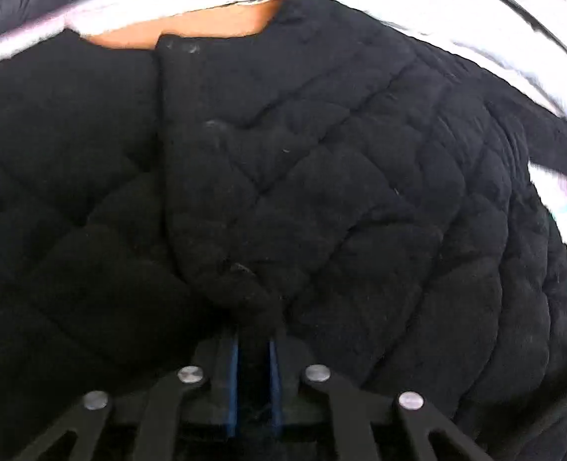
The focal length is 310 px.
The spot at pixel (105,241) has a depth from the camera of 0.110 meters.
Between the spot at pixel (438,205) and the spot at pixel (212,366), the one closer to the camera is the spot at pixel (212,366).
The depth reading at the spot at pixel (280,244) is 0.133 meters.
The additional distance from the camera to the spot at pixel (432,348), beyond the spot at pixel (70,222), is 0.021 meters.
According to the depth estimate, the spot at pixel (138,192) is 0.125 meters from the camera.
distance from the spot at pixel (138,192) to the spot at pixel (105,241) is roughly 0.028 meters
